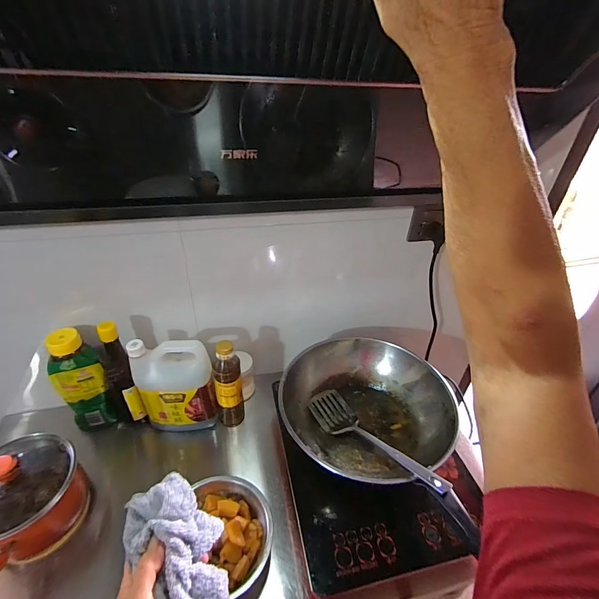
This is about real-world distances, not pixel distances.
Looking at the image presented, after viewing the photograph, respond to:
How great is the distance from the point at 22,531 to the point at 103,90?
0.901 metres

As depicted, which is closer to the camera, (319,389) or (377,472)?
(377,472)

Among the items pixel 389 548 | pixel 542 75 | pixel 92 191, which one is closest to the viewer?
pixel 542 75

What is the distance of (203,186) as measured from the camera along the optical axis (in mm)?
776

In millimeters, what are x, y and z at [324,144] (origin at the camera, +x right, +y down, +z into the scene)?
(63, -390, 860)

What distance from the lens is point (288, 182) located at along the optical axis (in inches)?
36.26

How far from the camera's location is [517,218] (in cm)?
19.1

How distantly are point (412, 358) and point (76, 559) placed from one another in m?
0.765

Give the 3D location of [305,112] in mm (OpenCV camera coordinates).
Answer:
(15, -455, 831)

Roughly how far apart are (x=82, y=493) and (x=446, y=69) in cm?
79.1

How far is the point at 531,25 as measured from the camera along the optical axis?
1.289 ft

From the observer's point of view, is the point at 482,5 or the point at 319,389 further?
the point at 319,389

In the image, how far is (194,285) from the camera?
71.9cm

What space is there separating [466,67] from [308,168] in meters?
0.764

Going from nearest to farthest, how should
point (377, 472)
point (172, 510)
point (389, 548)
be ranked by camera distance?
point (172, 510), point (389, 548), point (377, 472)

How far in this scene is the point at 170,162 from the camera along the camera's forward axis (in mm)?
1015

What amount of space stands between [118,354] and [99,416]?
185 mm

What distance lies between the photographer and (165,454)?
2.680ft

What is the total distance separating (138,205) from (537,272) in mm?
743

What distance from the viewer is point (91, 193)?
879 mm

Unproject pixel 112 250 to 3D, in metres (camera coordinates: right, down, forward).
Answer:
(-0.384, -0.100, 0.701)

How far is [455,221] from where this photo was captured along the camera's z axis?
215 mm

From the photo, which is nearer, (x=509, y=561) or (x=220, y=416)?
(x=509, y=561)
